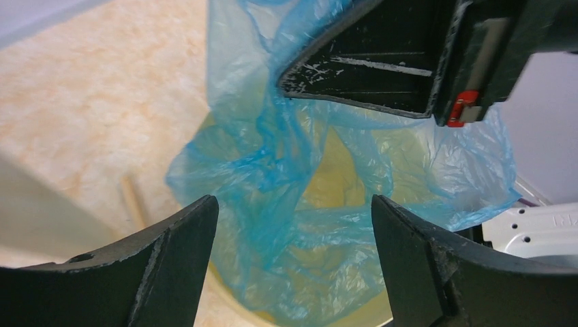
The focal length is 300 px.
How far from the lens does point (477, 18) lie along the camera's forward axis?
0.327ft

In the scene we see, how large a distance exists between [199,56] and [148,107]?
145mm

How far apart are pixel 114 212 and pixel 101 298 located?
418 mm

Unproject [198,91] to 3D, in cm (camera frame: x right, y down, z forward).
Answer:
(-17.2, -13.0, 53.0)

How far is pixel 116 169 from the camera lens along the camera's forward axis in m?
0.440

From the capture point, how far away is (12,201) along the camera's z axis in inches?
15.23

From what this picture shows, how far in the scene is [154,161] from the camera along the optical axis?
1.511 feet

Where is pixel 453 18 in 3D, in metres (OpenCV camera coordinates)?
(0.058, -0.052, 0.105)

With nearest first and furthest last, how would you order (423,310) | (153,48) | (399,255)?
(423,310)
(399,255)
(153,48)

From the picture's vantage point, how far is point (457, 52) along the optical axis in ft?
0.368

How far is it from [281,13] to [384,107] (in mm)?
68

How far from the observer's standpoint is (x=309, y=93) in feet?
0.510

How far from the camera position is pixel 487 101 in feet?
0.394

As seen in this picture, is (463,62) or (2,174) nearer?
(463,62)

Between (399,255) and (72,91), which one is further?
(72,91)

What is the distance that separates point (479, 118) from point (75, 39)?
2.045 feet

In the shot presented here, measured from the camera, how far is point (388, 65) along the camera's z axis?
0.429ft

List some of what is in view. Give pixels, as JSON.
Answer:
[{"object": "bag", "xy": [300, 205]}]
